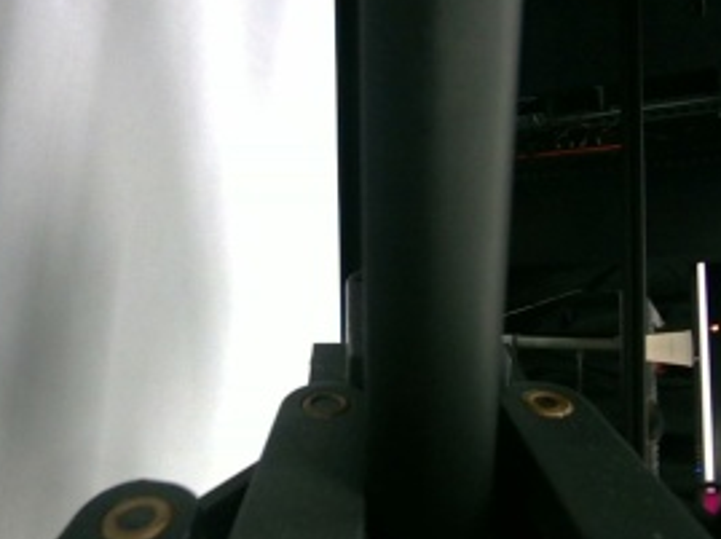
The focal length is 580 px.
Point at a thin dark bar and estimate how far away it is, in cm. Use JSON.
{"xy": [440, 4], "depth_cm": 4.3}
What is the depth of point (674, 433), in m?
1.624
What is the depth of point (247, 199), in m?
0.180
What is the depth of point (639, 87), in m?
1.100
